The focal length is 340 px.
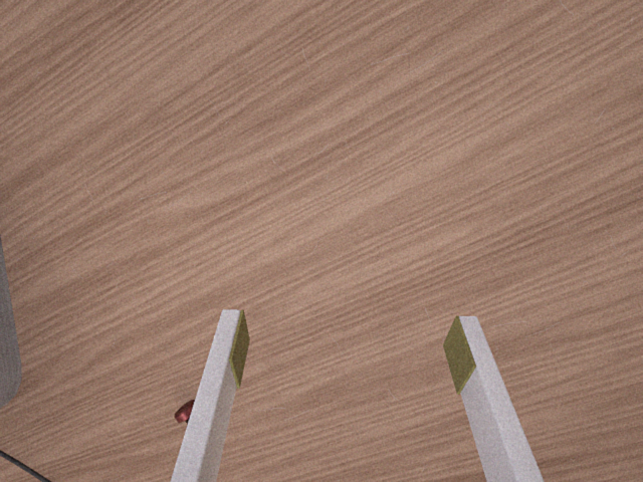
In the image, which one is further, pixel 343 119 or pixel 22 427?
pixel 22 427

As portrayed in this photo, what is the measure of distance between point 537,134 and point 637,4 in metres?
0.065

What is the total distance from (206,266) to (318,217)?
0.254 feet

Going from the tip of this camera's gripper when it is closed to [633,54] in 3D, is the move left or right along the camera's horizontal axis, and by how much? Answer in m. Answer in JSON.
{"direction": "right", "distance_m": 0.134}

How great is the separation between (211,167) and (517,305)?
0.189m

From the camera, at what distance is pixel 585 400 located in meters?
0.190

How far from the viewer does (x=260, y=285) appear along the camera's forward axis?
0.206 meters

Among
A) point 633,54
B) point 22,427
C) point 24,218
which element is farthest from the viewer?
point 22,427

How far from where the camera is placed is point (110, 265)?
21.9 centimetres

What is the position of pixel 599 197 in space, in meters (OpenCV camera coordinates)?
(0.139, -0.022, 0.169)

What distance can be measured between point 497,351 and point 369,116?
0.150m

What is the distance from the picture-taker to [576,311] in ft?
0.594

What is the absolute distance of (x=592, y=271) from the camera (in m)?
0.176

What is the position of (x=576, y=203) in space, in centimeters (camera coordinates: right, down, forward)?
(12.9, -1.9, 17.1)

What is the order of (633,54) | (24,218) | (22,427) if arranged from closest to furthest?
(633,54)
(24,218)
(22,427)

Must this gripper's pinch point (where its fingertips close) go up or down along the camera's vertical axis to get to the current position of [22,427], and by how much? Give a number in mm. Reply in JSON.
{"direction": "down", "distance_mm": 112}

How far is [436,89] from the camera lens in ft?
0.559

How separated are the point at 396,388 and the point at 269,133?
0.168m

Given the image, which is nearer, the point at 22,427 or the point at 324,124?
the point at 324,124

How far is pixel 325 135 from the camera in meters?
0.183

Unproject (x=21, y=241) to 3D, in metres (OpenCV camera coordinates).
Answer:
(-0.201, 0.000, 0.226)

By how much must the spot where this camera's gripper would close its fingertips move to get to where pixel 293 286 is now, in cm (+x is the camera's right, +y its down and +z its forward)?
(-2.6, -0.4, 8.3)

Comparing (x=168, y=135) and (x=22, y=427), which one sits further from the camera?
(x=22, y=427)

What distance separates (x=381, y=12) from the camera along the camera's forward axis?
167mm

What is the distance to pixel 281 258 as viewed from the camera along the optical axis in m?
0.200

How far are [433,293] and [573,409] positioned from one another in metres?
0.103

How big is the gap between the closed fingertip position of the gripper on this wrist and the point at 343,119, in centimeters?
11.3
